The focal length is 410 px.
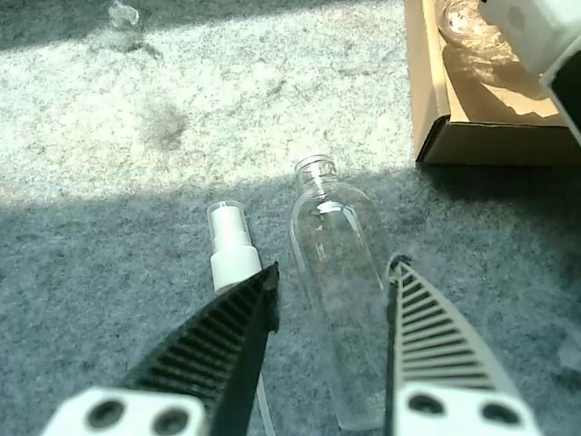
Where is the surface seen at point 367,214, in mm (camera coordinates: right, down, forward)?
(38, -2, 203)

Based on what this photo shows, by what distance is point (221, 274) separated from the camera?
0.18 m

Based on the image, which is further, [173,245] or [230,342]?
[173,245]

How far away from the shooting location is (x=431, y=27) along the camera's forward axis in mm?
188

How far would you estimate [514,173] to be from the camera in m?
0.20

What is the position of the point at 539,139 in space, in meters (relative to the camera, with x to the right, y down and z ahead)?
(0.109, -0.034, 0.180)

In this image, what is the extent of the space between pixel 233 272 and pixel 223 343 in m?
0.08

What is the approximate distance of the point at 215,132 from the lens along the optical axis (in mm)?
225

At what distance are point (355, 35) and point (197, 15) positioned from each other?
0.322 feet

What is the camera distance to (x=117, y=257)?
8.04 inches

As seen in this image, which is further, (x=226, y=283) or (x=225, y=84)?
(x=225, y=84)

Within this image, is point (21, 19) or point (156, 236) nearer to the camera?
point (156, 236)

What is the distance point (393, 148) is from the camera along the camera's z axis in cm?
21.5

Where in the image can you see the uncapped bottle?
[336, 227]

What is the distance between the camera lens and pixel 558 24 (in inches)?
5.12

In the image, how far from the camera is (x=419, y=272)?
0.630ft

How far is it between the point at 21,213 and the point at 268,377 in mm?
155

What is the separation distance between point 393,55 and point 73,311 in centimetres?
21.6
